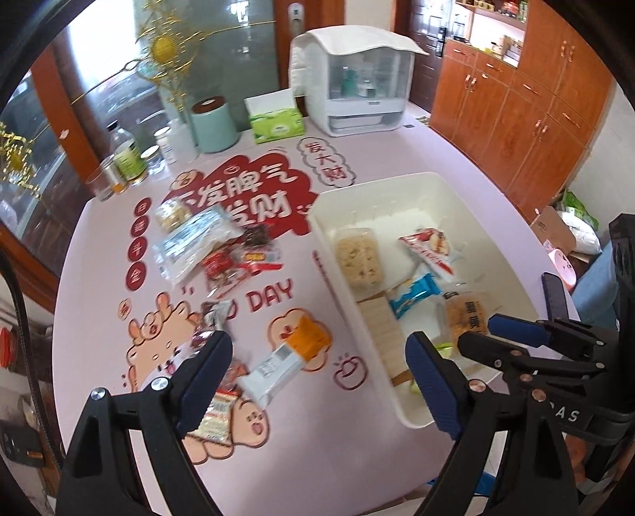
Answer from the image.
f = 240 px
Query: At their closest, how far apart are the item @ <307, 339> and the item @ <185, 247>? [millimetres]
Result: 156
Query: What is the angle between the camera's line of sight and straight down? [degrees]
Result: 33
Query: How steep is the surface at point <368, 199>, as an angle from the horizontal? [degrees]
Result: 87
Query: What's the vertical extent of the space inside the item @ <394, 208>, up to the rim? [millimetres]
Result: 84
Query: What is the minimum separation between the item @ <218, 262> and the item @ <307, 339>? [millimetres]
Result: 131
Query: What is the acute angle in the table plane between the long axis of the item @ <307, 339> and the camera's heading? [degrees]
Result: 43
